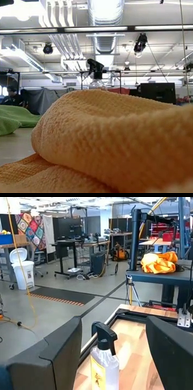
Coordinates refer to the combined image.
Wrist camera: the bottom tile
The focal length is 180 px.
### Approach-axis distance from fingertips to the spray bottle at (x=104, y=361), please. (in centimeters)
Roughly 24.7 cm.

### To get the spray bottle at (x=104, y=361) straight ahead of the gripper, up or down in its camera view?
Down.

